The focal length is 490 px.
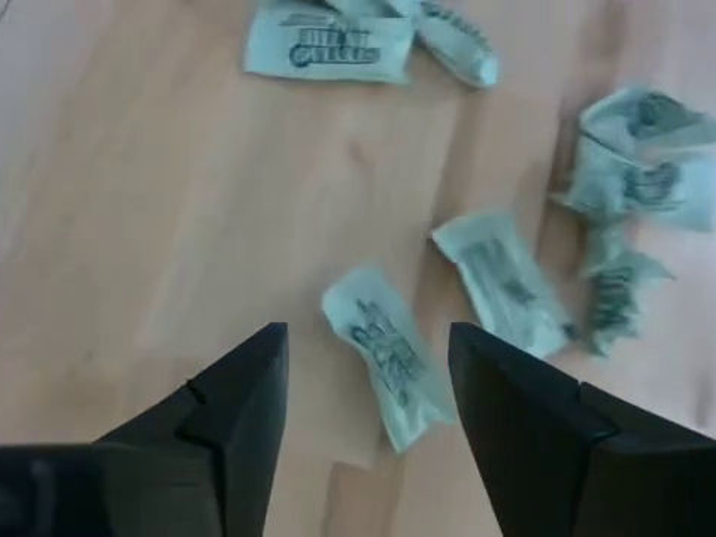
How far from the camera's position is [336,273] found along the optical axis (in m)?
0.17

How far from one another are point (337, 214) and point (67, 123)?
97mm

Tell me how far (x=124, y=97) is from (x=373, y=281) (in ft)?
0.35

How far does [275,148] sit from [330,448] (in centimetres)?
10.6

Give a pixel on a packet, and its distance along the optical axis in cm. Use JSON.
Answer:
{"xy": [391, 372], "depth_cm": 16.4}

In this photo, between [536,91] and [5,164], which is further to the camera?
[536,91]

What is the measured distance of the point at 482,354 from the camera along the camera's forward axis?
0.09 m

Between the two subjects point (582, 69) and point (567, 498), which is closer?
point (567, 498)

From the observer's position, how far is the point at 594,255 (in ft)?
0.62

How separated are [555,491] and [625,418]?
0.047ft

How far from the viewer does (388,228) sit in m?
0.18

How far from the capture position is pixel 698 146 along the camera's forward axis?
197 mm

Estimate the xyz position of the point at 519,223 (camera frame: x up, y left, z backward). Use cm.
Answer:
(1.8, -6.3, -19.2)

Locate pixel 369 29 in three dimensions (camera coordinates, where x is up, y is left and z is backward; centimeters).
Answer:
(8.9, -0.4, -18.0)

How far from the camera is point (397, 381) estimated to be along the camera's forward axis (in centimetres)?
16.4

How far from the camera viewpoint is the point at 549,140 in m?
0.20

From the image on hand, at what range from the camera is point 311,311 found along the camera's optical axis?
16.7cm

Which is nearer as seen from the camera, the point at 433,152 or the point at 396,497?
the point at 396,497
